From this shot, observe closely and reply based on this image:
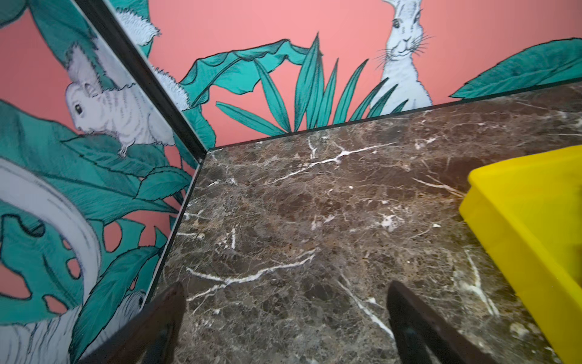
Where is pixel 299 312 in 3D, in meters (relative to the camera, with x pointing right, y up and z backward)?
(0.017, -0.171, -0.275)

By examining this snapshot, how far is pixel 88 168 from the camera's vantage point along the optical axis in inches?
12.69

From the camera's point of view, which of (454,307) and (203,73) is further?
(203,73)

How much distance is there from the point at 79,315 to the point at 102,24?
443 millimetres

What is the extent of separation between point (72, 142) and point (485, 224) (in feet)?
1.90

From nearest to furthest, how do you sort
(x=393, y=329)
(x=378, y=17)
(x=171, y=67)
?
1. (x=393, y=329)
2. (x=378, y=17)
3. (x=171, y=67)

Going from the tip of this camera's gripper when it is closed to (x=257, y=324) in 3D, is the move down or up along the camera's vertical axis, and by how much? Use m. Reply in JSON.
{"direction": "down", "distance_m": 0.137}

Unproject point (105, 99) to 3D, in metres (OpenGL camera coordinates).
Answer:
(-0.324, 0.128, -0.363)

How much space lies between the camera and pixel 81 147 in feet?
1.04

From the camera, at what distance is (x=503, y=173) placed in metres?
0.25

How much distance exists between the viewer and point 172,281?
1.136 ft

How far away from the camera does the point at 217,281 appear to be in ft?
1.08

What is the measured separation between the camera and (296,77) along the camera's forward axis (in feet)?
1.46

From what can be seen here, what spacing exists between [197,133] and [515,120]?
689mm

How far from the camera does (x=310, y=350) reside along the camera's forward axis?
0.814ft

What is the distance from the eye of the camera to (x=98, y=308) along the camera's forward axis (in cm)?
31.1

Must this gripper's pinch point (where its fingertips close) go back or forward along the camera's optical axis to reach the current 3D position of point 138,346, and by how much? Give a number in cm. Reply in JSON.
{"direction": "back", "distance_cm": 2.9}

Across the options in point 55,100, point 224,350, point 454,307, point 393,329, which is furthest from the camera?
point 55,100

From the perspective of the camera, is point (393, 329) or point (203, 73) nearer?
point (393, 329)

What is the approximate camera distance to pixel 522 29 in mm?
376

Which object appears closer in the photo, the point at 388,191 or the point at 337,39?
the point at 388,191

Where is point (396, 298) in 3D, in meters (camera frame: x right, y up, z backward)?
(0.048, -0.049, -0.089)

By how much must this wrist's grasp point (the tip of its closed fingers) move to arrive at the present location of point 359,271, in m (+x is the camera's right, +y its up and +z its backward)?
(0.103, -0.074, -0.193)

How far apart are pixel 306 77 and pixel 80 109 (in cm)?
40.3

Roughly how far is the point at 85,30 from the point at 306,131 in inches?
17.66

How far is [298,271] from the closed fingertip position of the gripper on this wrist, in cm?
23.0

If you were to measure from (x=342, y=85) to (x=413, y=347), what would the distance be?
0.46 m
